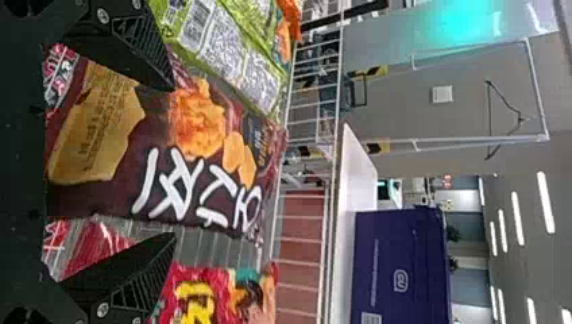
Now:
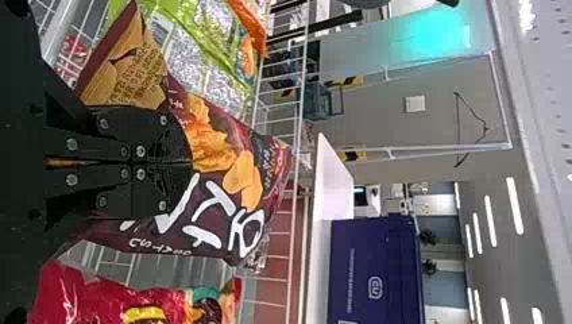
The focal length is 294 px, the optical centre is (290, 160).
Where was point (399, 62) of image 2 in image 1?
[427, 51]
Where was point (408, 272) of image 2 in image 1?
[435, 265]
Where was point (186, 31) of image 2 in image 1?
[227, 12]
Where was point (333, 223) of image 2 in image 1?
[357, 215]
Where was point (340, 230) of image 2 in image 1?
[364, 221]
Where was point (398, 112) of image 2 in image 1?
[424, 104]
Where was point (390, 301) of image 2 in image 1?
[416, 295]
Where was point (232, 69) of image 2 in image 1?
[269, 53]
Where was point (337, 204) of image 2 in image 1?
[361, 196]
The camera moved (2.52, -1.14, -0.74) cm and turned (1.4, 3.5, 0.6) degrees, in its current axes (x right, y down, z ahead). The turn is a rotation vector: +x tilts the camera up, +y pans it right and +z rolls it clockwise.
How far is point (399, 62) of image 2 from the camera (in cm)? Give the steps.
Same point in image 1: (427, 51)
Lens distortion: small
Without the rotation = (427, 51) rotated by (-1.4, -3.5, -0.6) degrees = (404, 60)
Shift in x = 404 - 399 = 5 px, too small to triangulate
Estimated depth: about 224.2 cm
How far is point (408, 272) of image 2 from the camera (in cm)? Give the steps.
Same point in image 1: (435, 265)
Lens distortion: small
Without the rotation = (435, 265) rotated by (-1.4, -3.5, -0.6) degrees = (416, 269)
Shift in x = 416 - 408 = 8 px, too small to triangulate
Estimated depth: about 100.6 cm
